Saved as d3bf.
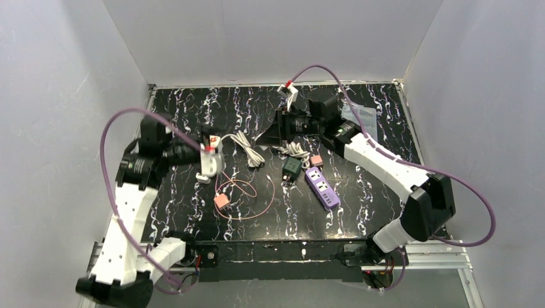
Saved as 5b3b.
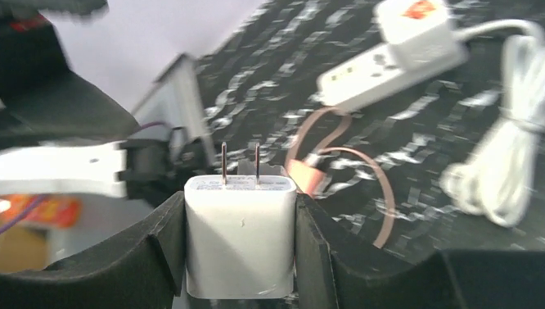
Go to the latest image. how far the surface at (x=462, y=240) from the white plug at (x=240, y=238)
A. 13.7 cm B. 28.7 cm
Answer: B
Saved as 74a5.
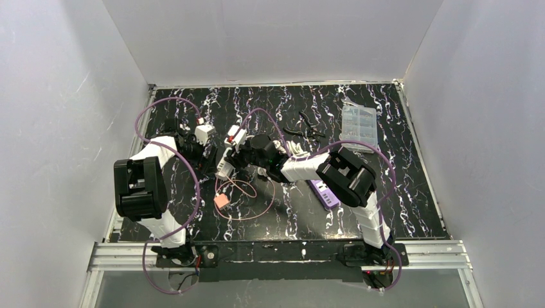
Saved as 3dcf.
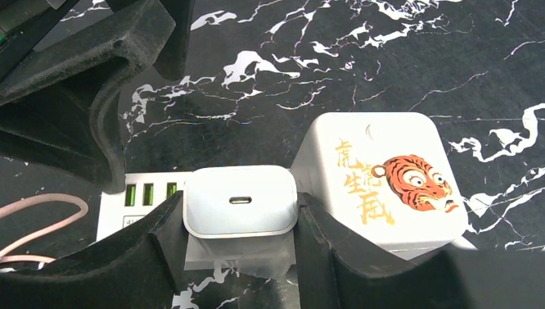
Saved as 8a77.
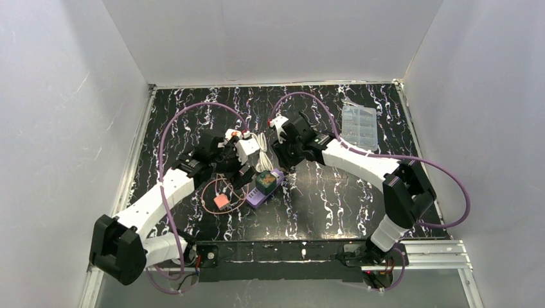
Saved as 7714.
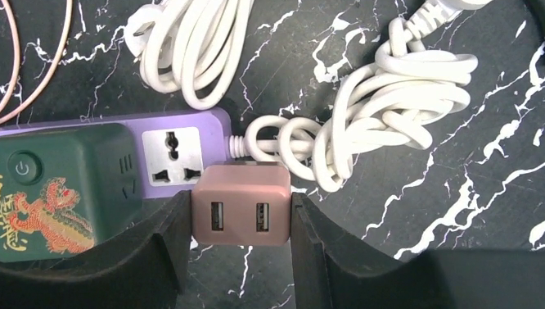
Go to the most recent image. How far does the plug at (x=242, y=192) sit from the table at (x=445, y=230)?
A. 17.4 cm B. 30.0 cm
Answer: A
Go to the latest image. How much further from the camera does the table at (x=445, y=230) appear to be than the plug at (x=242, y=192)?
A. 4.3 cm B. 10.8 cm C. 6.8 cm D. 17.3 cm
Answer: B
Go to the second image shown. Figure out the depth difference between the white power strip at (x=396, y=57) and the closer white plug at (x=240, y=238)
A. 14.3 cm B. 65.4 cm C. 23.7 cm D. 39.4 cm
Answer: C
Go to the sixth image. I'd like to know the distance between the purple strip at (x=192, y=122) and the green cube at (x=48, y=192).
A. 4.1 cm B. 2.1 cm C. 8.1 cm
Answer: C
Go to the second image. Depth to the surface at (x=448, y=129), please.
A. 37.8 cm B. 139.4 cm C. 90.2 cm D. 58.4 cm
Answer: A
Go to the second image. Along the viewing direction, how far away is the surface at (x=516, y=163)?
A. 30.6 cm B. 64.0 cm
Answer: A
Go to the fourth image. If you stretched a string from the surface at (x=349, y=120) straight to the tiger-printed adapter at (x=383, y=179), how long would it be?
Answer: 2.7 cm.
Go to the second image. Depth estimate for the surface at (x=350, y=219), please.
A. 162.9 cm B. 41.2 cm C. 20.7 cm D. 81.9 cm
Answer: B
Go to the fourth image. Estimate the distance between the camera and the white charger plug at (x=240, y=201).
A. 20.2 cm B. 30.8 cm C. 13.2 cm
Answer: C
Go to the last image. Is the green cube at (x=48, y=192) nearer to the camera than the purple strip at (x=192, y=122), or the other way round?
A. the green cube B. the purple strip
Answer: A
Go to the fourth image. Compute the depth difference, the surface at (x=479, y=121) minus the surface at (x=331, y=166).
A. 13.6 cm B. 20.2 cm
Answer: A
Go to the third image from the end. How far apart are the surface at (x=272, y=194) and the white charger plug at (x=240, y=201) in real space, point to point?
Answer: 1.3 cm.
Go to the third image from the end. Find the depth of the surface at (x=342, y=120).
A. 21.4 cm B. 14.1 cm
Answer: B
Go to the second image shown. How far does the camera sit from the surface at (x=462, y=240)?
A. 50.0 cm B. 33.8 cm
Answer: B
